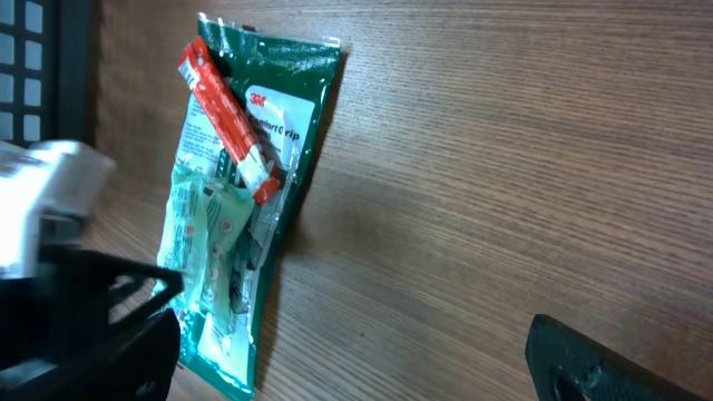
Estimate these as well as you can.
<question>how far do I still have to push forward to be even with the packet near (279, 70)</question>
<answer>Still 21 centimetres.</answer>
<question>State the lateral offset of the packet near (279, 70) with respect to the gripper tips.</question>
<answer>It comes to 6 centimetres to the left.</answer>
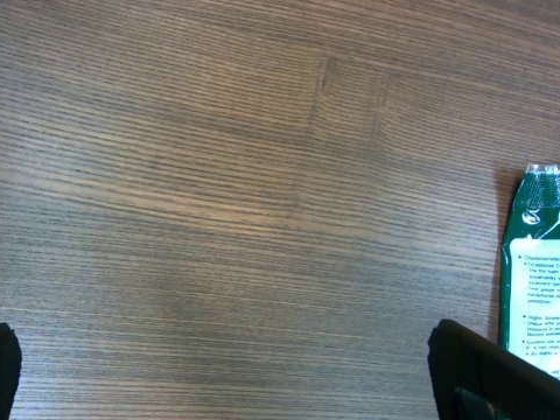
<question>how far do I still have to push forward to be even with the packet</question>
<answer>Still 12 centimetres.</answer>
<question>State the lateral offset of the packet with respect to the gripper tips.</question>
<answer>It comes to 20 centimetres to the right.</answer>
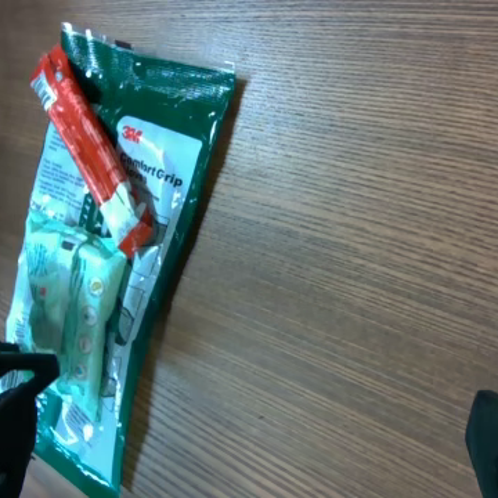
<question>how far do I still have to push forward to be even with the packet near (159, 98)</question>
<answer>Still 20 centimetres.</answer>
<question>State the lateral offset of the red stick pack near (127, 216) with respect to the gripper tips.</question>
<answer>It comes to 7 centimetres to the left.</answer>
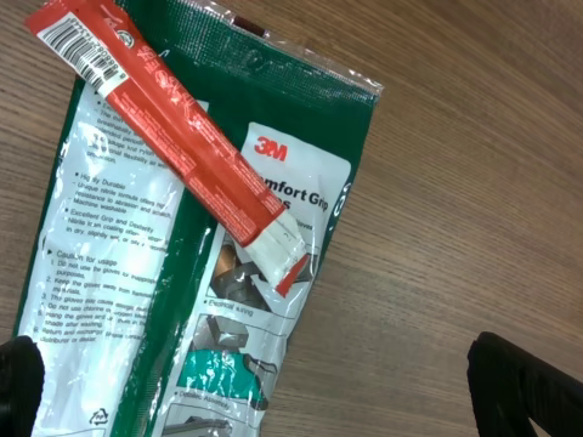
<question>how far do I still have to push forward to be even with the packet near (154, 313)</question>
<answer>Still 7 centimetres.</answer>
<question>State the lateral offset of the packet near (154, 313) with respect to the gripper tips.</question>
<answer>It comes to 5 centimetres to the left.</answer>
